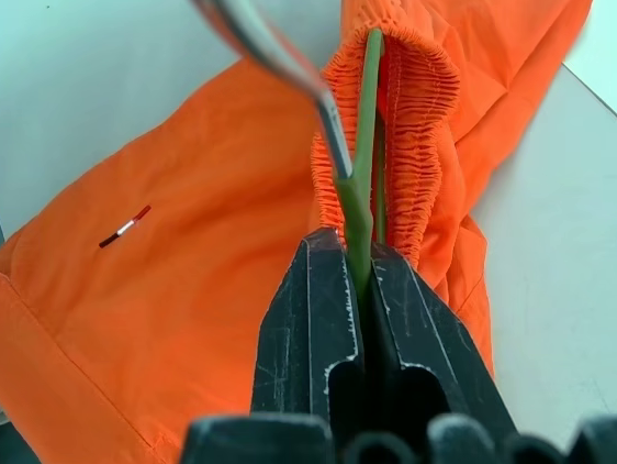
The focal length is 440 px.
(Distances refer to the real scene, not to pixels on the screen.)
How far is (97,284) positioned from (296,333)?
0.734ft

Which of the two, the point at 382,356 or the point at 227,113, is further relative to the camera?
the point at 227,113

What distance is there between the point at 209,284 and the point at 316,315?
0.631 ft

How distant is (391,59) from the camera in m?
0.117

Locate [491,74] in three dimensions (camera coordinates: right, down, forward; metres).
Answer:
(0.096, -0.083, 0.222)

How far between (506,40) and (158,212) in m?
0.217

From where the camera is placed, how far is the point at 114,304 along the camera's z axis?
24.4cm

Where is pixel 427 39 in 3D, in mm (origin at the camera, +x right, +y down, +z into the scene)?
(31, -51, 112)

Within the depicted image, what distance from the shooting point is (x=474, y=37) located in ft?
0.715

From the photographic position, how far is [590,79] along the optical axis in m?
0.276

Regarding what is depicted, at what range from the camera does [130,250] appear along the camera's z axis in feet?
0.836

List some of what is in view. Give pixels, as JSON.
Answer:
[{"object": "wire hanger", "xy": [362, 166]}]

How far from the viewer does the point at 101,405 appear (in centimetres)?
22.6

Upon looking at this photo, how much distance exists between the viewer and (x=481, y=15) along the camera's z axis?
218 mm

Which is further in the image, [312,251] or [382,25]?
[382,25]

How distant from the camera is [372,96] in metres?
0.103

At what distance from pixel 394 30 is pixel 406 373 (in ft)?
0.285
